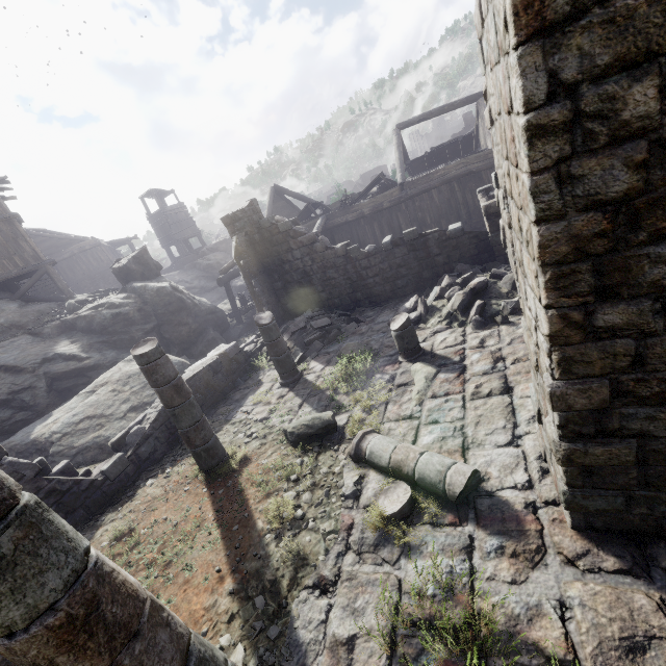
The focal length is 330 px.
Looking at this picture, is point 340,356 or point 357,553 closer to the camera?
point 357,553

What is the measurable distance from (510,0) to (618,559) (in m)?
4.93

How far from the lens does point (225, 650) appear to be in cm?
399

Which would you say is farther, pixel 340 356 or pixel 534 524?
pixel 340 356

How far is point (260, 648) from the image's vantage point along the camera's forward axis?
387 cm

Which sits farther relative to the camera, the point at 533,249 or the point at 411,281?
the point at 411,281

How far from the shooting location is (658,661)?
277 centimetres

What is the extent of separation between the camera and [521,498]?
4.38 m

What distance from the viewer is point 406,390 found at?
7.51 metres

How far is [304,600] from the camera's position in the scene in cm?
424

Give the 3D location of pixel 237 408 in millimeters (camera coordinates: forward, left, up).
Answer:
(9992, 2857, -2264)

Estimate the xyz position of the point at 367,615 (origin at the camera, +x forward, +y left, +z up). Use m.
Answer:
(3.84, -0.40, -3.26)

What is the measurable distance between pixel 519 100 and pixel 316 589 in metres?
5.47

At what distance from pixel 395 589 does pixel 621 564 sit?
7.80ft

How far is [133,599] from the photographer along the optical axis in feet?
6.58

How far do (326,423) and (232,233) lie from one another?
34.1 feet

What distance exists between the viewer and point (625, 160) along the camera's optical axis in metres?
2.09

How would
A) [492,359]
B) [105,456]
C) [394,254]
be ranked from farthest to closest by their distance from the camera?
[394,254] > [105,456] > [492,359]

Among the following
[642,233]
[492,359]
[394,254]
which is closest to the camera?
[642,233]

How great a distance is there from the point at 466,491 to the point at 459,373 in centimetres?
314

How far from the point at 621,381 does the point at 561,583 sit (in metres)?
2.29

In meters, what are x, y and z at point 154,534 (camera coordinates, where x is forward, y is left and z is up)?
(6.04, 3.24, -3.65)

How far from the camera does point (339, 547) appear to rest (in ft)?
15.5
